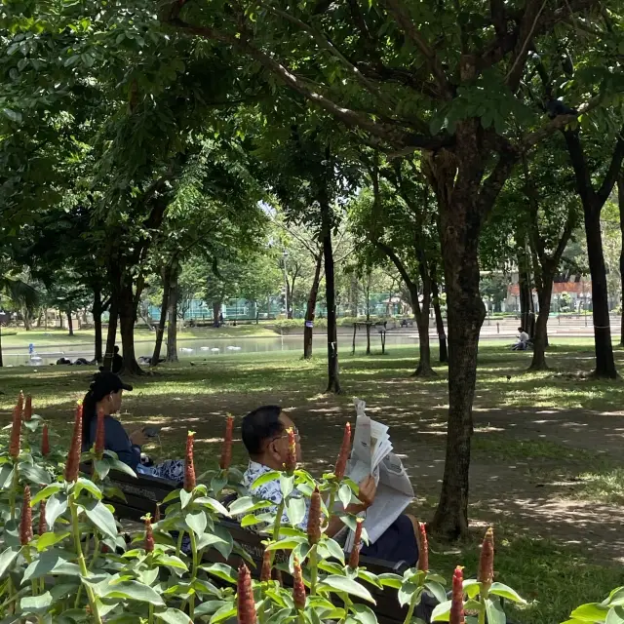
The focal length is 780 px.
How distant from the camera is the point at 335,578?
163cm

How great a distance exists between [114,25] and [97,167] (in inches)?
251

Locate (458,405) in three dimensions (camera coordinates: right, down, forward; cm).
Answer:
(100, 64, 534)

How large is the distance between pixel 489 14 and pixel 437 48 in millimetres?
740

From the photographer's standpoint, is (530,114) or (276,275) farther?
(276,275)

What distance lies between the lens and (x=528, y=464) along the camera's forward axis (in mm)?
7820

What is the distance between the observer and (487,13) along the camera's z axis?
22.7 feet

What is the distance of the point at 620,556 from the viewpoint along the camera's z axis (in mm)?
4996

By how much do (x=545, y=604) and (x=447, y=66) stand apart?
4557 mm

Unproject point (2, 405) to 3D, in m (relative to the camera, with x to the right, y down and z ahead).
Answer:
(-5.36, 1.61, 13.55)

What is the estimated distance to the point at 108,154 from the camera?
7875mm

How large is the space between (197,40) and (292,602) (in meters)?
6.57

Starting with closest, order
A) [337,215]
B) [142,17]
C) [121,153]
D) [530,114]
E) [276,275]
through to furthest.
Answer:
[530,114], [142,17], [121,153], [337,215], [276,275]

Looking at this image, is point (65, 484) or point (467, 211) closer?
point (65, 484)

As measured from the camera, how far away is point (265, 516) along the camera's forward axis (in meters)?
1.93

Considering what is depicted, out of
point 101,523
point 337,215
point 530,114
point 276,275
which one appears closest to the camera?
point 101,523

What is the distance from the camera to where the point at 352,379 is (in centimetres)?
1762

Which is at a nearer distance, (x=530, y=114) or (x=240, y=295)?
(x=530, y=114)

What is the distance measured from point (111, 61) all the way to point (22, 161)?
3.92 feet

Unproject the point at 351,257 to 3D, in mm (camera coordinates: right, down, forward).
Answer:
(1334, -1828, 26422)

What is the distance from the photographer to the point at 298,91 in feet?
19.2

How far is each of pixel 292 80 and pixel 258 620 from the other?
4886 mm

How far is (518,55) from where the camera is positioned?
5.46 metres
